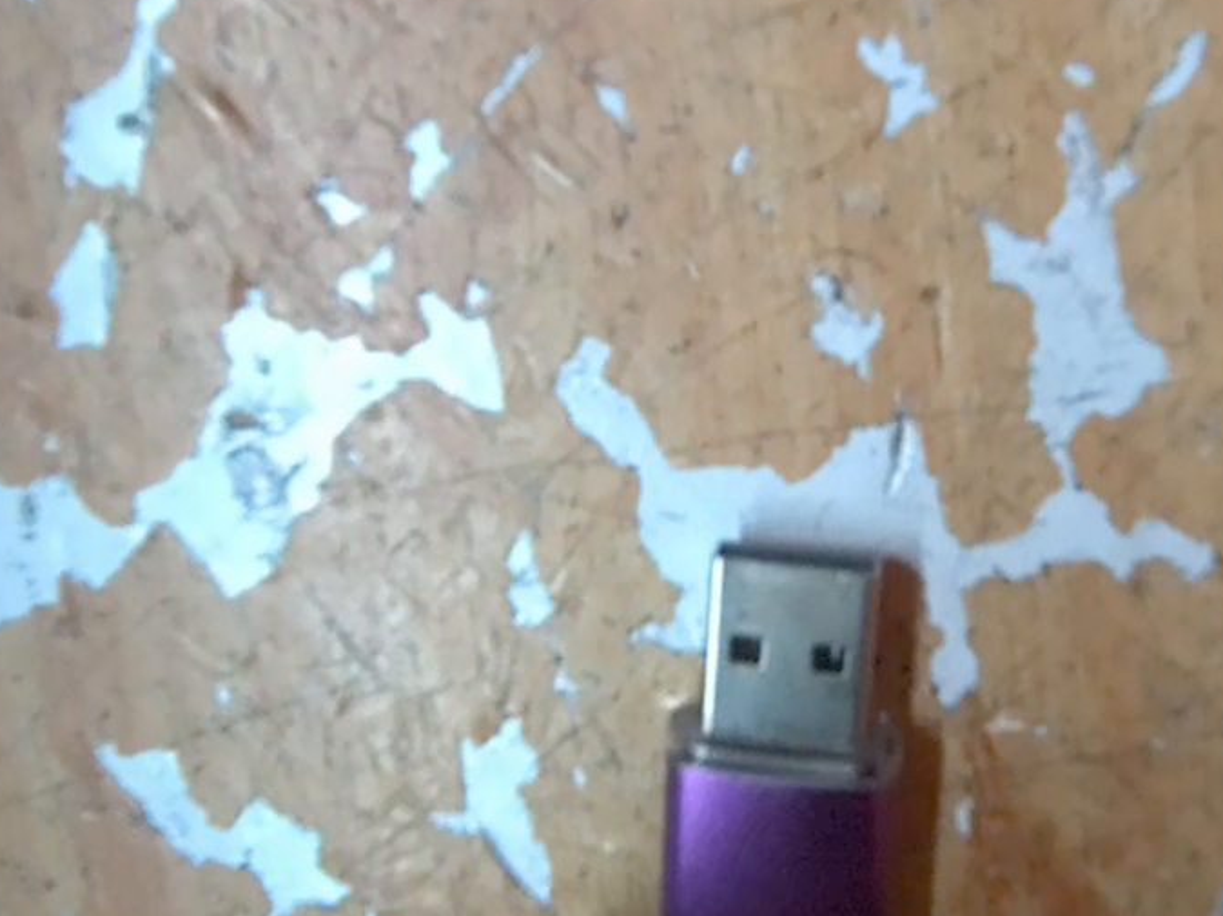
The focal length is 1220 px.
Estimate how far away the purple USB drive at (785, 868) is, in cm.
9.0
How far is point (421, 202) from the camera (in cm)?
9.3
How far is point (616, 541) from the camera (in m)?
0.096
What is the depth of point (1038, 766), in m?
0.095
